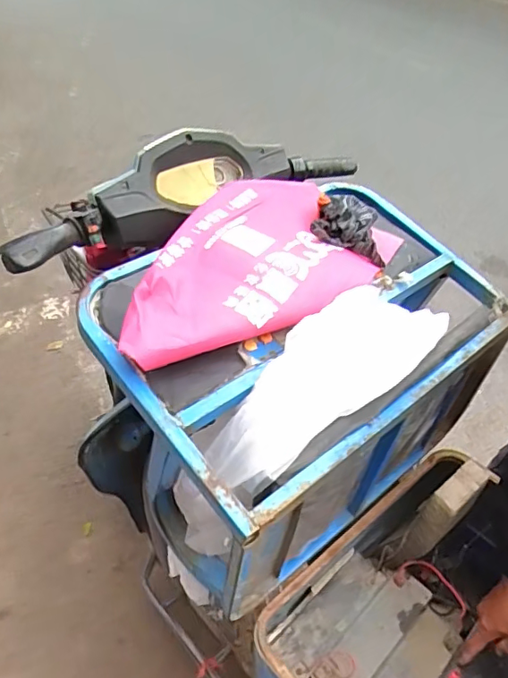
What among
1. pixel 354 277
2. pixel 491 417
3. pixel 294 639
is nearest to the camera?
pixel 354 277

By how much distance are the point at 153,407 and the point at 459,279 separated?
0.556 metres

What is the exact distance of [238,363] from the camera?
0.689 meters

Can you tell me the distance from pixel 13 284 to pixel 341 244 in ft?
5.579

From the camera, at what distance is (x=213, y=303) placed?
672mm

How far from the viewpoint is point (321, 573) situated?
3.183 ft

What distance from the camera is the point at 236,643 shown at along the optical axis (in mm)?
1070

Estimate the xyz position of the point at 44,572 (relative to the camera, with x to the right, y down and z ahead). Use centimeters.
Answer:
(-54.1, 60.2, 137.6)

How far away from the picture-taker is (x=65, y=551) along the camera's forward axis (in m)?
1.418

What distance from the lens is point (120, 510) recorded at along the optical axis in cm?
149.9

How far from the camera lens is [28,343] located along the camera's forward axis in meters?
1.958

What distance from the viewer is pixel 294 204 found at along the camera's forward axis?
2.782 feet

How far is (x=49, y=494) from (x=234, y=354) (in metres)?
1.103

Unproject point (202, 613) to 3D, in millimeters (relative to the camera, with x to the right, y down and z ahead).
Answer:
(-108, 574, 1116)

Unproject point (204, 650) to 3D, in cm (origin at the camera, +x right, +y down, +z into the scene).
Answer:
(-10.3, 64.6, 110.5)

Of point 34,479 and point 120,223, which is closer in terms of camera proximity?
point 120,223

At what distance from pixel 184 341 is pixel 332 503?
12.65 inches

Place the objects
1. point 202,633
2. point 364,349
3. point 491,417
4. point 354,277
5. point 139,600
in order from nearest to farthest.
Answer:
point 364,349 → point 354,277 → point 202,633 → point 139,600 → point 491,417

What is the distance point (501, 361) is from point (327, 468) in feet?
5.418

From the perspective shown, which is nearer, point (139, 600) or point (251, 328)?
point (251, 328)

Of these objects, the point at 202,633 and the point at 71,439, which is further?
the point at 71,439

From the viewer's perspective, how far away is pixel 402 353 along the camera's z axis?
0.668 meters

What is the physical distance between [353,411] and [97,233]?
43.4 centimetres
